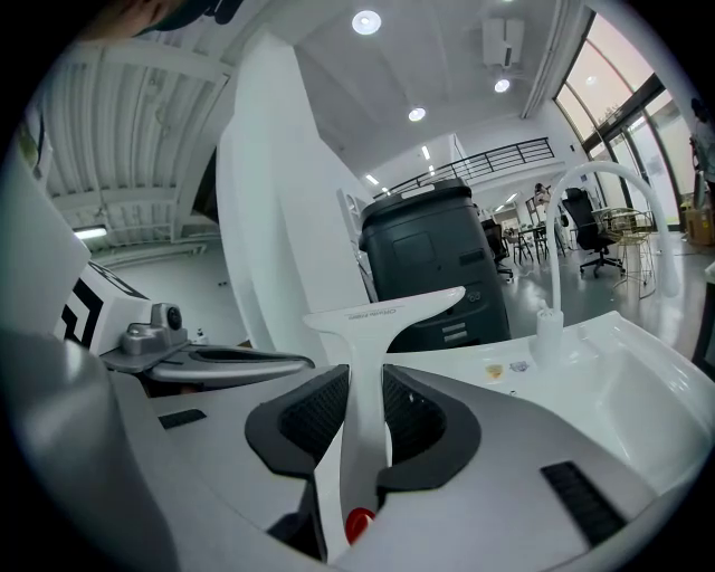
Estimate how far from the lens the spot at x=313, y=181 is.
41.9 centimetres
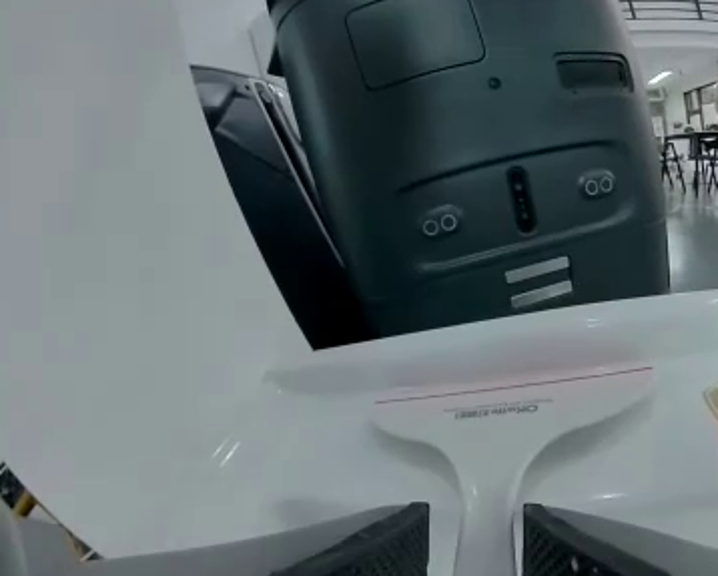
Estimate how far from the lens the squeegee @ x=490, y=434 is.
10.4 centimetres
